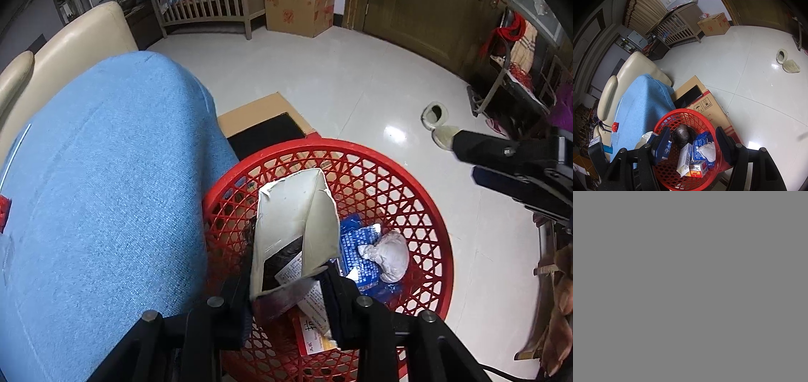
further back: the dark tablet located at (689, 95) or the white box located at (684, 160) = dark tablet
camera-to-cardboard box located at (705, 106) distance (centimetres) = 38
distance from camera to the tissue located at (708, 151) (centimetres) = 20
the orange box located at (697, 170) depth (from camera) (centimetres) = 21
depth reading for the crib located at (675, 30) (centimetres) = 143
the dark bag located at (682, 136) camera distance (centimetres) = 29
measured depth of the basket located at (664, 123) (centimetres) = 29
